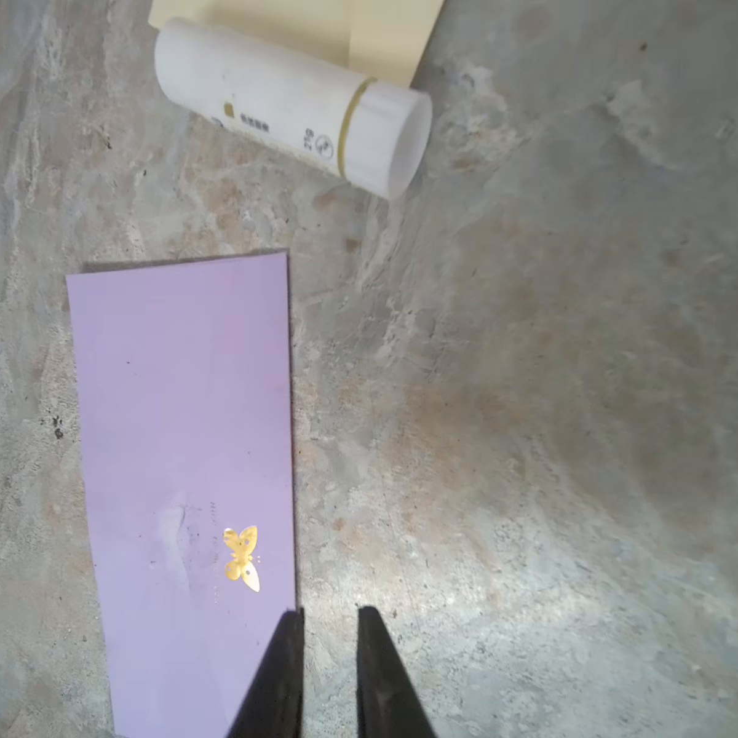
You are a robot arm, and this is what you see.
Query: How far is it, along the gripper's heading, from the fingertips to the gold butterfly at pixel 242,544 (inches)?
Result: 2.6 in
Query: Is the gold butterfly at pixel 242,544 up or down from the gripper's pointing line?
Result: down
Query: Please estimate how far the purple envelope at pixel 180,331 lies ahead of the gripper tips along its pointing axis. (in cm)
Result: 10.5 cm
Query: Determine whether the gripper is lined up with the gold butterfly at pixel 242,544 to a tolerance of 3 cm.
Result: no
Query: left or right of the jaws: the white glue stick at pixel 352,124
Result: right
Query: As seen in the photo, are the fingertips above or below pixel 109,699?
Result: above
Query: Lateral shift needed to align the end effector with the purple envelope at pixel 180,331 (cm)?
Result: left by 5.7 cm
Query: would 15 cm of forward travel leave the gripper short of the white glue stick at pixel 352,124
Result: no
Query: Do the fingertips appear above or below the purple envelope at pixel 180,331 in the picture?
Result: below
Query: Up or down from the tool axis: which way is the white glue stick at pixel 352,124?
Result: up
